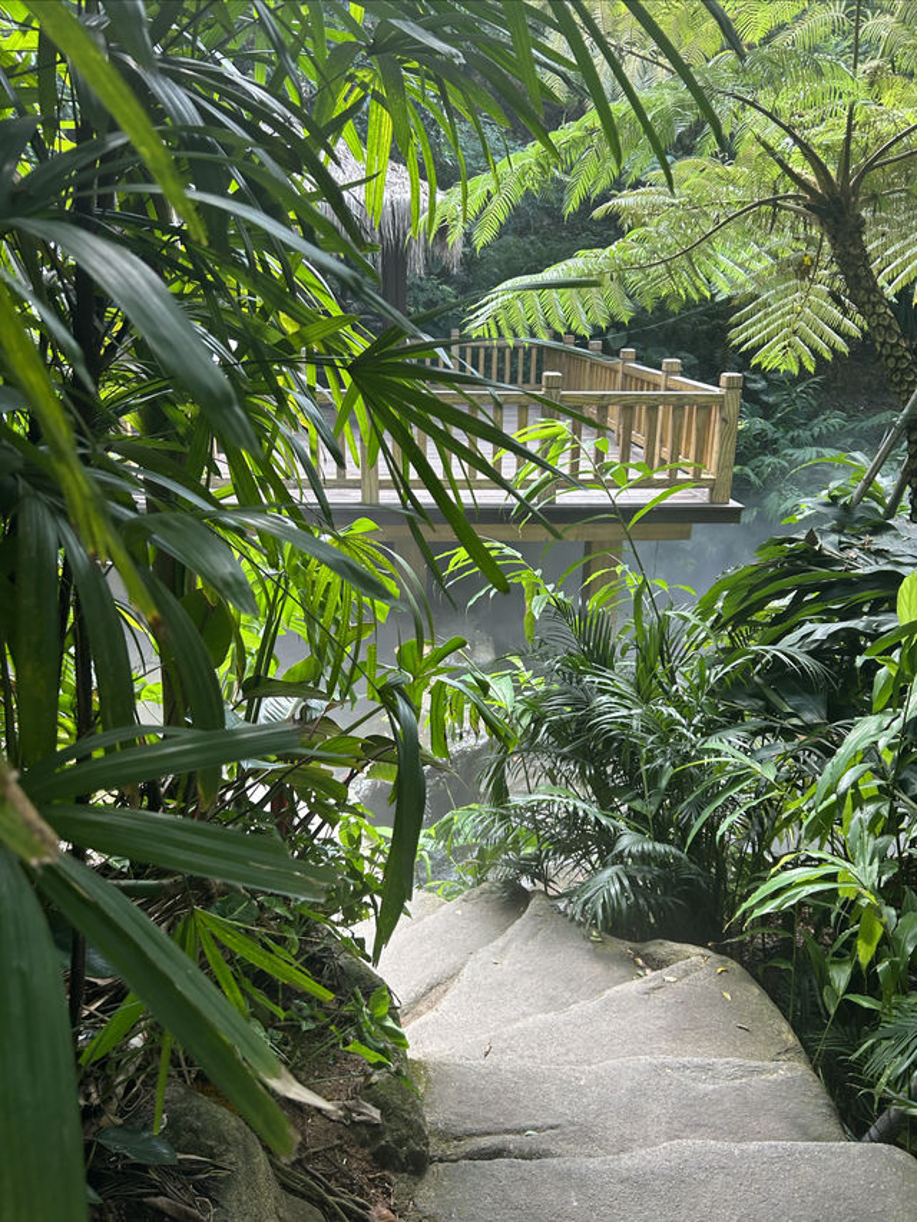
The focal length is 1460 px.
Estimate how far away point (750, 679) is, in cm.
469.0
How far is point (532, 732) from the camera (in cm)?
508.3
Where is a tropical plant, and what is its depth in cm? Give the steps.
Location: (623, 767)
Edges: (598, 598), (652, 936)
Size in pixels = sqrt((652 - 598)^2 + (936 - 598)^2) = 342 px
True size: about 115.0 cm
Distance from the camera = focal length * true size / size in pixels = 1460 * 115.0 / 342 = 490.9 cm
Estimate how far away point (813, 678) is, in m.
4.571
